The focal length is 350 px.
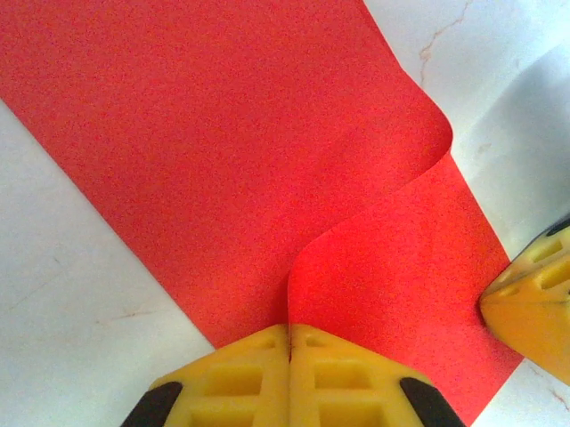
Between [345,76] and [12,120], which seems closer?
[12,120]

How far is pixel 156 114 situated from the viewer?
0.092m

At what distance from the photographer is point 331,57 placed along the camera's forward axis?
10.7 cm

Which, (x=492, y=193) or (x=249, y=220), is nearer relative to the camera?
(x=249, y=220)

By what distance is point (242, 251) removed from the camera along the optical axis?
0.100 meters

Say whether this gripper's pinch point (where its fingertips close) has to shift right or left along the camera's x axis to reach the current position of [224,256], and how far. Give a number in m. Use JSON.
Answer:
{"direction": "left", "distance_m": 0.019}

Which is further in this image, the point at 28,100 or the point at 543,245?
the point at 543,245

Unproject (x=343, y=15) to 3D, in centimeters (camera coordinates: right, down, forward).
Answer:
(1.8, -6.1, 10.7)

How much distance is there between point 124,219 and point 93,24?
49 mm

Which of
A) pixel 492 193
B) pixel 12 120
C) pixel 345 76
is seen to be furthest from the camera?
pixel 492 193

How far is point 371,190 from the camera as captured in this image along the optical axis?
4.42 inches

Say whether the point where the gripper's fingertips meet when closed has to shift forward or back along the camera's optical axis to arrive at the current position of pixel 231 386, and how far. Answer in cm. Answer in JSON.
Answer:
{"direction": "back", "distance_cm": 2.0}

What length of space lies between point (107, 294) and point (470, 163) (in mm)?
124

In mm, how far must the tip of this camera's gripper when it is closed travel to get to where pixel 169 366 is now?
34

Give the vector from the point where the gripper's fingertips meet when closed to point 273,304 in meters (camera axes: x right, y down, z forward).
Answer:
(-0.005, -0.008, 0.010)

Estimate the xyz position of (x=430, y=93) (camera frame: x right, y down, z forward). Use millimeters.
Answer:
(49, -41, 118)

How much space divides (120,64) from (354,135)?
0.068m

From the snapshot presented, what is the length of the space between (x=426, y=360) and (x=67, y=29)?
0.145 metres

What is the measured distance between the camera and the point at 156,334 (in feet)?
0.307

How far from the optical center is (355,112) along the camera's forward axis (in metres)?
0.110

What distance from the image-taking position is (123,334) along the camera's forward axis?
9.1 cm

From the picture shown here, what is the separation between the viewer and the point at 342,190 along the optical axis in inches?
4.29

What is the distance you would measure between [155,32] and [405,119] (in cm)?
8.0

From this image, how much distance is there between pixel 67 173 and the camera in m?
0.086

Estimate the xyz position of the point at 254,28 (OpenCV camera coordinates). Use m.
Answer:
(-0.009, -0.053, 0.099)

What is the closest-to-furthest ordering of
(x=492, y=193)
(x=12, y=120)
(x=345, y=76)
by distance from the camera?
(x=12, y=120) < (x=345, y=76) < (x=492, y=193)
